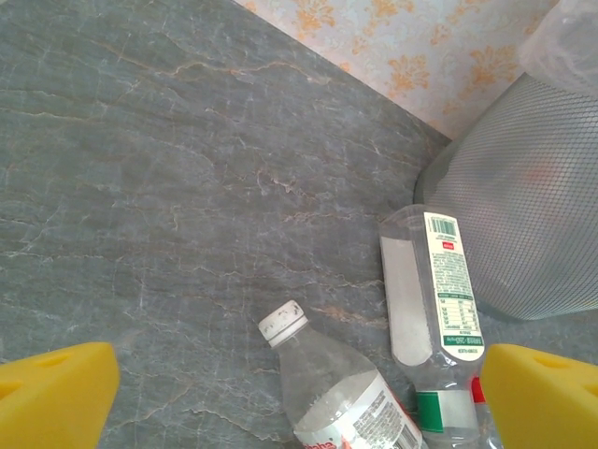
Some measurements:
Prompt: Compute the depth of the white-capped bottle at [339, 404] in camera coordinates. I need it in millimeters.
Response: about 218 mm

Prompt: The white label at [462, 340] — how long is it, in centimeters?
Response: about 11.7 cm

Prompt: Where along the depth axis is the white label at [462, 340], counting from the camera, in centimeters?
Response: about 27.0 cm

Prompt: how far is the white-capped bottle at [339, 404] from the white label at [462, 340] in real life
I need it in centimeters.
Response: about 11.2 cm

